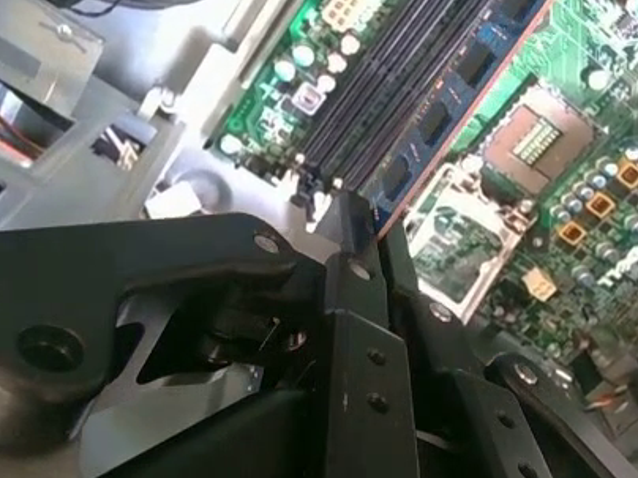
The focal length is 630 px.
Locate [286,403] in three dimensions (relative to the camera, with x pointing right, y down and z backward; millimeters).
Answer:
(-4, 22, -84)

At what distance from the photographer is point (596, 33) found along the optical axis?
25.6 centimetres

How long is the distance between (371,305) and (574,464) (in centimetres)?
4.3

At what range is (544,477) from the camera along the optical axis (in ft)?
0.26

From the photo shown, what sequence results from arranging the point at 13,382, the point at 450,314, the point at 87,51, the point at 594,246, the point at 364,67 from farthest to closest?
the point at 594,246 → the point at 364,67 → the point at 87,51 → the point at 450,314 → the point at 13,382

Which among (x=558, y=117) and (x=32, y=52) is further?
(x=558, y=117)

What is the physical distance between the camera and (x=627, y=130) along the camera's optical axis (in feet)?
0.90

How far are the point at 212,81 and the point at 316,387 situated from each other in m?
0.21

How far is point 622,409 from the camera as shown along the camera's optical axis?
0.990ft

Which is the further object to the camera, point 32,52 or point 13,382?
point 32,52

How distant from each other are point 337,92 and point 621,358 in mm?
195

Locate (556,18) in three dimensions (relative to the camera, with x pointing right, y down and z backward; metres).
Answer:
(0.097, -0.090, -0.253)

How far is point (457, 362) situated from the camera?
108 millimetres

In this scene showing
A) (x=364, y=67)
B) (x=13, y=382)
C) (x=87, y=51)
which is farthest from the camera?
(x=364, y=67)

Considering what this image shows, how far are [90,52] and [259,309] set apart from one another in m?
0.15

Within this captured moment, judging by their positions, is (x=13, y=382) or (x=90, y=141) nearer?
(x=13, y=382)

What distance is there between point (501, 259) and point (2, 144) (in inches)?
8.91

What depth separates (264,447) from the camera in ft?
0.25

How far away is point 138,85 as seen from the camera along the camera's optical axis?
0.28 meters

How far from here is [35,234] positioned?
0.09 metres

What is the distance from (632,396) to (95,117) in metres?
0.28

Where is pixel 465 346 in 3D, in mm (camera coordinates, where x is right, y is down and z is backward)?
(27, 20, -115)

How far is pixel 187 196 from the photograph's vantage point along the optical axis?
270mm
